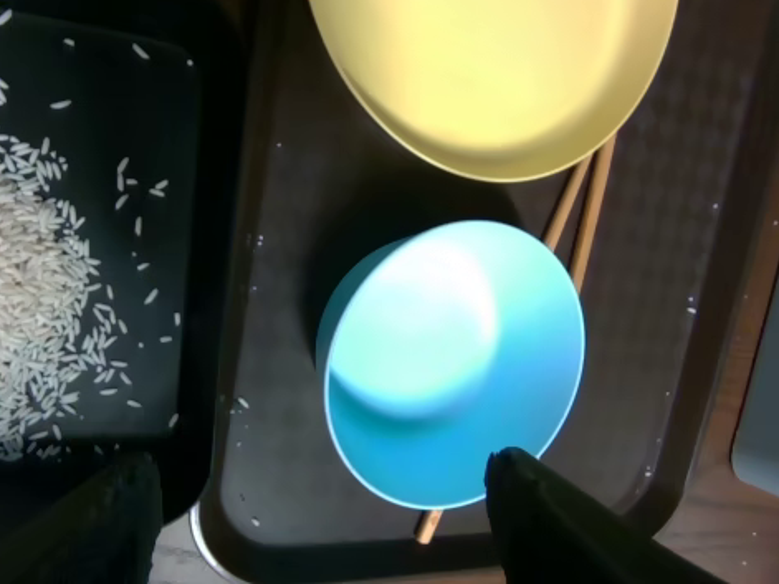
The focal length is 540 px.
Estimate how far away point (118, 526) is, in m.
0.083
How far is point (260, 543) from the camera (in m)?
0.252
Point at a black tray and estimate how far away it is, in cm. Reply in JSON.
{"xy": [156, 110], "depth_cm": 20.4}
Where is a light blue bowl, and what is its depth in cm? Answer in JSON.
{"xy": [450, 341], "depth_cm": 26.2}
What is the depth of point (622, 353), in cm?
30.6
